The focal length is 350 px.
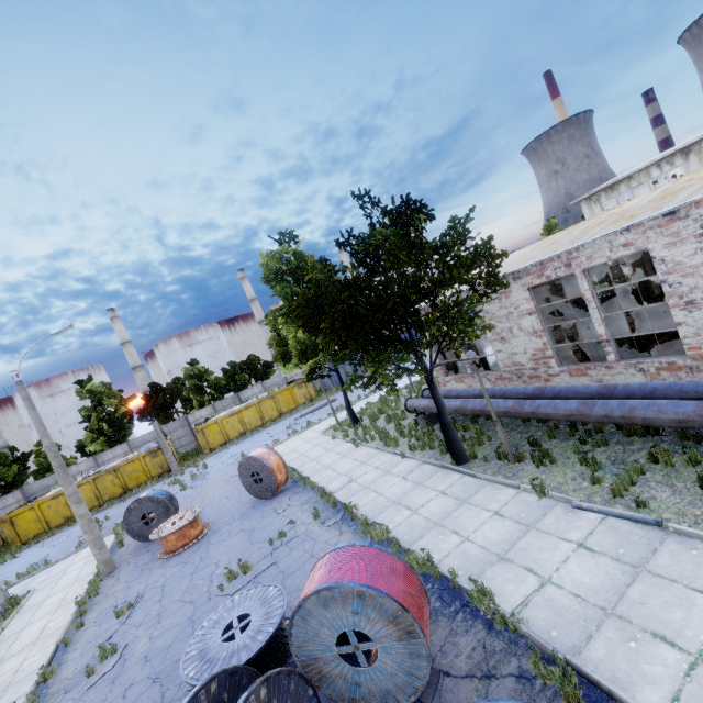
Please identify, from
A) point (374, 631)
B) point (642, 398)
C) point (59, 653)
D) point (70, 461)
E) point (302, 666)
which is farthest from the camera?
point (70, 461)

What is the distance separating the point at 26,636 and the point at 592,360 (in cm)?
2326

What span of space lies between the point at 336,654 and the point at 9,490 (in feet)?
144

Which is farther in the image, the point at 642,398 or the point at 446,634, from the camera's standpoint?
the point at 642,398

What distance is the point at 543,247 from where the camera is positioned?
1427cm

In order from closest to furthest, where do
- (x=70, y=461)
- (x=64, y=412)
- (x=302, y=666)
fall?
(x=302, y=666), (x=70, y=461), (x=64, y=412)

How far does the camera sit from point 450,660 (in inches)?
215

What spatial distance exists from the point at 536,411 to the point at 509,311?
16.0ft

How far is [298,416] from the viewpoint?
3005cm

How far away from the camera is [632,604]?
517 centimetres

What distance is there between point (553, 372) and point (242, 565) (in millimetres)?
12273

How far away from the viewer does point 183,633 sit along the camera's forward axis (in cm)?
873

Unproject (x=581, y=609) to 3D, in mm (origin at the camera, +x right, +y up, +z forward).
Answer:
(3537, -3959, 5402)

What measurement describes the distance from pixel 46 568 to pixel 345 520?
1861 cm

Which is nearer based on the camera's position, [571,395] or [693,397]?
[693,397]

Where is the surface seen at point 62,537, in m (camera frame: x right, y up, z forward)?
(-19.40, -12.48, 23.56)

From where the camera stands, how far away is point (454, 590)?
6.69m

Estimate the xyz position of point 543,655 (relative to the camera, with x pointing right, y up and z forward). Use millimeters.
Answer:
(2729, -4324, 5004)

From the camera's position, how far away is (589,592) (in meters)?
5.60

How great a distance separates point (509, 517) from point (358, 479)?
637 centimetres

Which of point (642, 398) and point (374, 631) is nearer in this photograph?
point (374, 631)

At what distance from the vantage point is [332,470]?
15328mm

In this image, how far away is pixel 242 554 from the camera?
11414 millimetres
